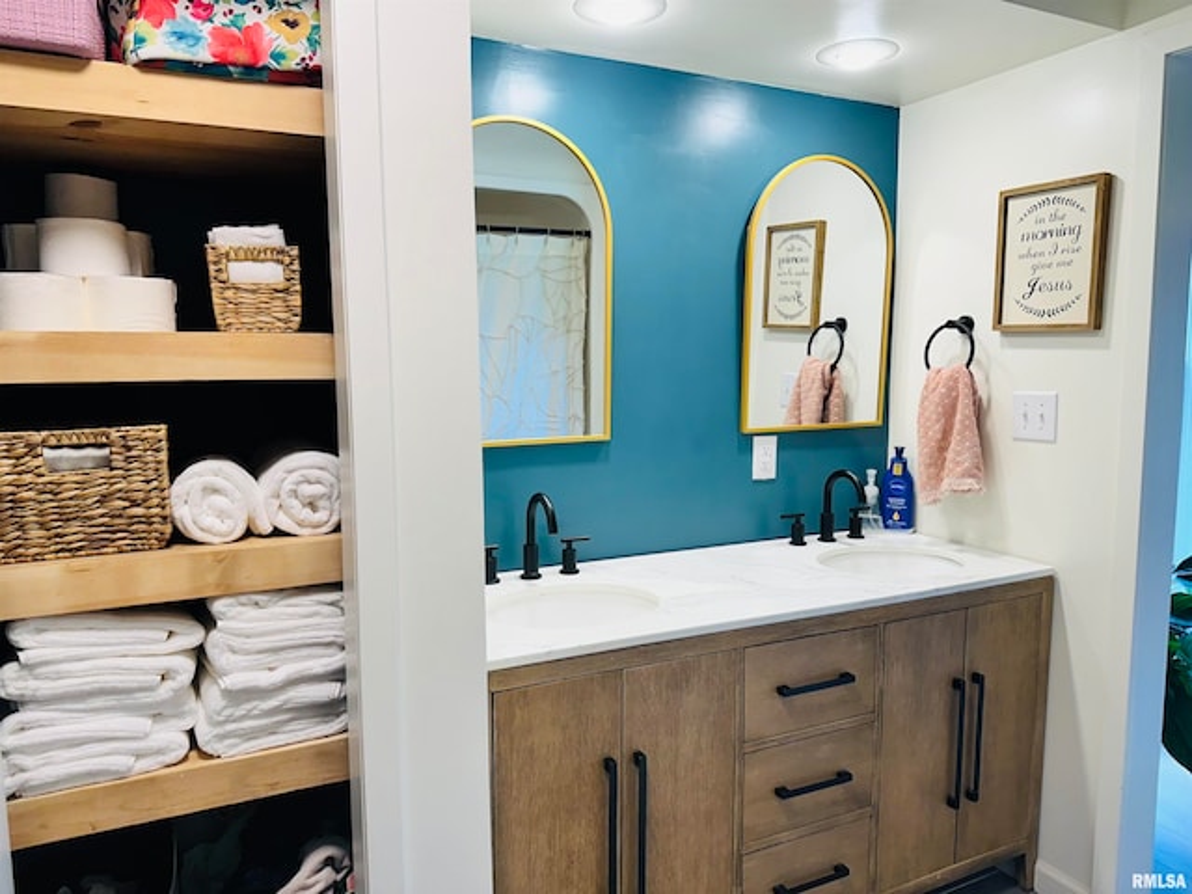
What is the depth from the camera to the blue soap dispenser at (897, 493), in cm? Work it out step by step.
Opposite edges: (897, 446), (897, 530)
Physical size across the view ≈ 25.8 cm
Apparent size = 530 − 446 = 84 px
Focal length ≈ 810 px
Distance = focal length × physical size ÷ apparent size = 810 × 25.8 ÷ 84 = 248.8 cm
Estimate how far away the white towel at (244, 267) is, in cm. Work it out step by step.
Opposite edges: (208, 242), (285, 242)
Physical size across the view ≈ 11.1 cm
Apparent size = 285 − 208 = 77 px
Distance = focal length × physical size ÷ apparent size = 810 × 11.1 ÷ 77 = 116.8 cm
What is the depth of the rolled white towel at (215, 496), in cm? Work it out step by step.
Opposite edges: (170, 501), (263, 501)
Physical size across the view ≈ 13.5 cm
Apparent size = 263 − 170 = 93 px
Distance = focal length × physical size ÷ apparent size = 810 × 13.5 ÷ 93 = 117.6 cm
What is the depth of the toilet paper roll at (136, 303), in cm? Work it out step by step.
Opposite edges: (87, 303), (176, 303)
Physical size across the view ≈ 12.4 cm
Apparent size = 176 − 87 = 89 px
Distance = focal length × physical size ÷ apparent size = 810 × 12.4 ÷ 89 = 112.9 cm
